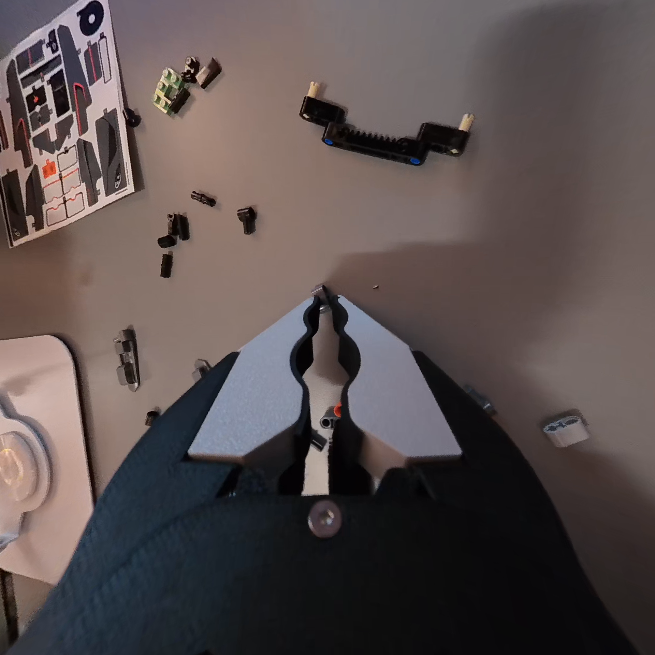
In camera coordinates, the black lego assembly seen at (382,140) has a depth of 13.8 cm.
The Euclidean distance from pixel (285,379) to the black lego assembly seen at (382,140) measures 12.9 cm.
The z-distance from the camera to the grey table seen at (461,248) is 13.7 cm.
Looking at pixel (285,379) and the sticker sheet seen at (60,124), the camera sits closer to pixel (285,379).
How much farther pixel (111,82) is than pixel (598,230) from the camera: 7.1 cm.
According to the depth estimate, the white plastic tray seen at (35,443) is 23.7 cm from the camera.
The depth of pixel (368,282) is 15.3 cm.
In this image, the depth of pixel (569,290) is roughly 12.5 cm.
